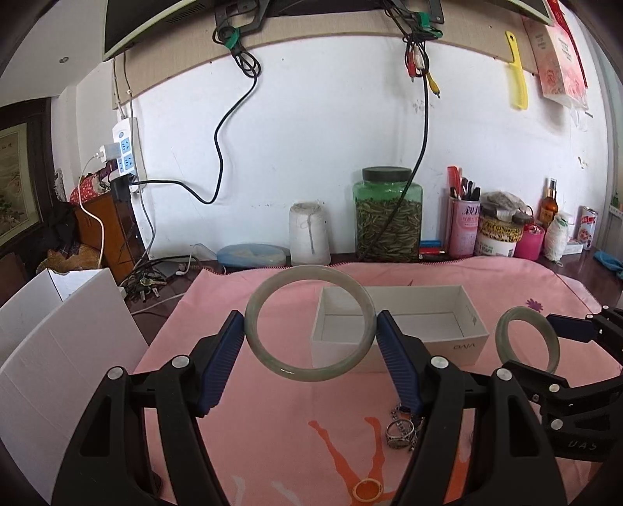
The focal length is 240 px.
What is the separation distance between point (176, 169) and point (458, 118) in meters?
0.588

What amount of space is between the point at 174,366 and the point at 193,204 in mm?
483

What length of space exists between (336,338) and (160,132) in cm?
53.2

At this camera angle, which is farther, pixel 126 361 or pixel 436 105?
pixel 436 105

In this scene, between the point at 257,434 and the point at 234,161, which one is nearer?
the point at 257,434

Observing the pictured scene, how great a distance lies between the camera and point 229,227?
0.491m

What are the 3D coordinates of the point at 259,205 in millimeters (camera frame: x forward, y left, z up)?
(463, 100, 99)

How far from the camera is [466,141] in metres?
0.356

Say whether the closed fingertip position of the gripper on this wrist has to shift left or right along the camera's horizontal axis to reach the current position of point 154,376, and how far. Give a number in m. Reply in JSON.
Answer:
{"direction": "left", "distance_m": 0.057}

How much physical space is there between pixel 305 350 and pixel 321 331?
30 millimetres

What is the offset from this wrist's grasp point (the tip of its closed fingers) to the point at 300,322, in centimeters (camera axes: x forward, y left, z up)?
(17.9, 1.3, -5.2)

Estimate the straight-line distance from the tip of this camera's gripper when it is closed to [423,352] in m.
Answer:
0.066

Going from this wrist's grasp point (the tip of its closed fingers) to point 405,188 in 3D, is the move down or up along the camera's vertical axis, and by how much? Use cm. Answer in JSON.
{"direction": "up", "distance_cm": 13.6}

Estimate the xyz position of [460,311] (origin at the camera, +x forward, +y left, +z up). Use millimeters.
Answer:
(256, -193, -72)

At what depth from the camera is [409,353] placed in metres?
0.078

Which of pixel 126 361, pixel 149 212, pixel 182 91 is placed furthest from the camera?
pixel 149 212

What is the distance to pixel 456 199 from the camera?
367 mm

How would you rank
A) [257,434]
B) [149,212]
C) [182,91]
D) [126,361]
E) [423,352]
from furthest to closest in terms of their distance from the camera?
[149,212] → [182,91] → [126,361] → [257,434] → [423,352]

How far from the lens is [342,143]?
1.296 feet

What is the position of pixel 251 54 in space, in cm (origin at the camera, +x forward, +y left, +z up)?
(32.2, 10.9, 37.7)

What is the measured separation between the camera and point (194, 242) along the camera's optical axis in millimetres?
518

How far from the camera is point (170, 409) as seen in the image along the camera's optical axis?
1.90 inches

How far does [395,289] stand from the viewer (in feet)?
0.922

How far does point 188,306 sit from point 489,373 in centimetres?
41.2

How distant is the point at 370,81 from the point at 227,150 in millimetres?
300

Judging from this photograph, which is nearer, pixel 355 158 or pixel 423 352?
pixel 423 352

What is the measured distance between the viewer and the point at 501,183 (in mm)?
377
